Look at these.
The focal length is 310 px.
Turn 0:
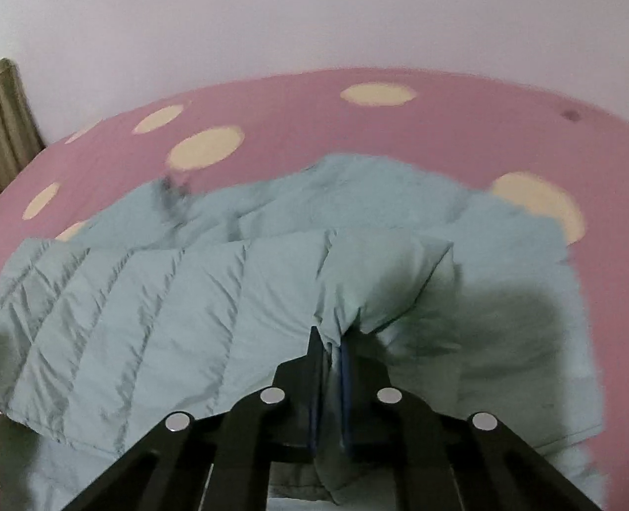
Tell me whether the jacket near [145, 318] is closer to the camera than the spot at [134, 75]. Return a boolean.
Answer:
true
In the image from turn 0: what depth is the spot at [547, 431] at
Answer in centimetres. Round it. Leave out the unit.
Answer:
11
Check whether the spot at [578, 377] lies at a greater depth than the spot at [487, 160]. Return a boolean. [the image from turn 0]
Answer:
false
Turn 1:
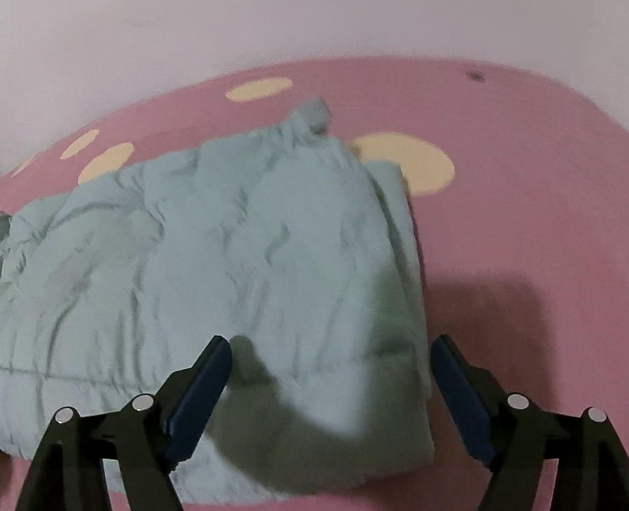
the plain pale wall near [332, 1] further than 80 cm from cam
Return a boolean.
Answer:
false
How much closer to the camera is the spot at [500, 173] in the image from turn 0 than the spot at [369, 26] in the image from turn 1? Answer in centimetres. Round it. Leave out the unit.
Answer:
20
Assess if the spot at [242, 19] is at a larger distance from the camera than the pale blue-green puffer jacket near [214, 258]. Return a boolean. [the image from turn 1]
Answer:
true
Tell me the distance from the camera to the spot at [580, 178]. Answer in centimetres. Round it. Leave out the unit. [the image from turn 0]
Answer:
26
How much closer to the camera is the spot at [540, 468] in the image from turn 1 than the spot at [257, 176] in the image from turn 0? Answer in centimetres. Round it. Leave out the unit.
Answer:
26
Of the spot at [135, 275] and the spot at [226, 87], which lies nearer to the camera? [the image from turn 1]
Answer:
spot at [135, 275]
